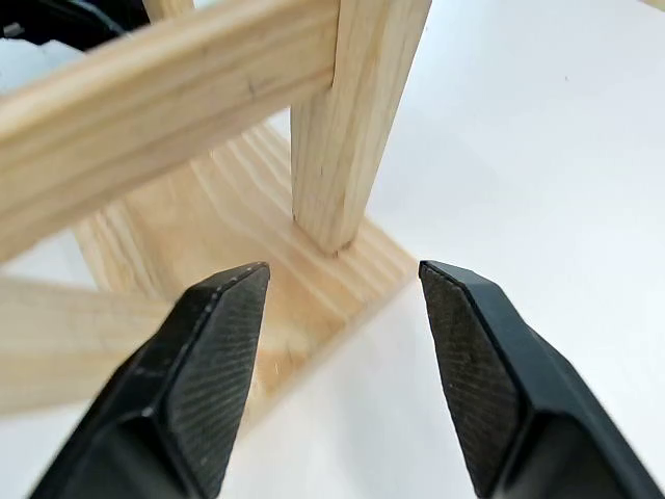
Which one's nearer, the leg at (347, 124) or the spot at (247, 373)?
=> spot at (247, 373)
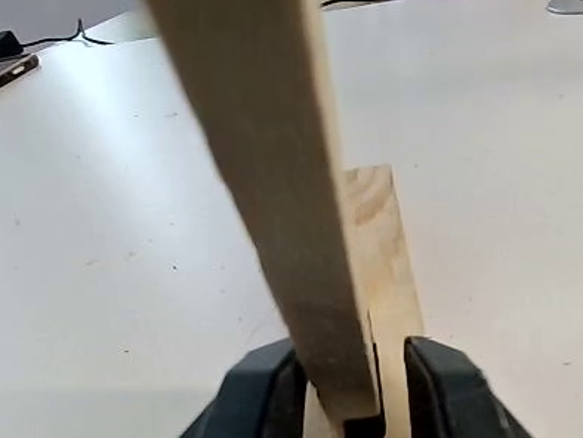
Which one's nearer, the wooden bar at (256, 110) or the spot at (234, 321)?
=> wooden bar at (256, 110)
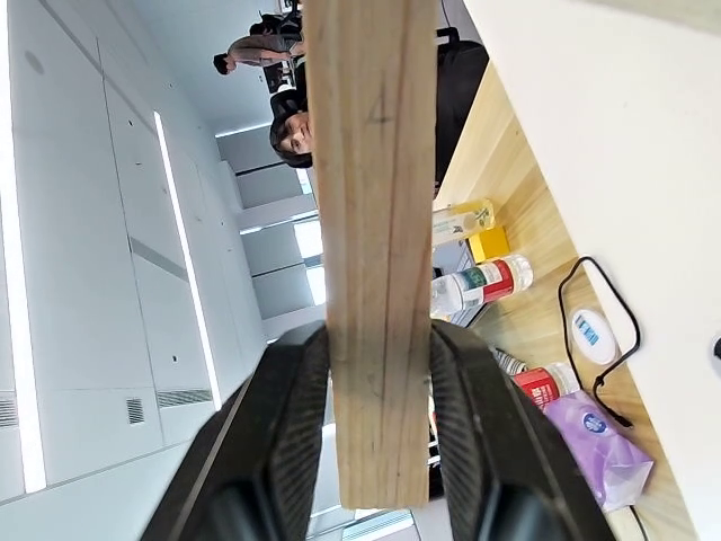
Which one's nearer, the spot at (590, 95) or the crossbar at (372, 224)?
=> crossbar at (372, 224)
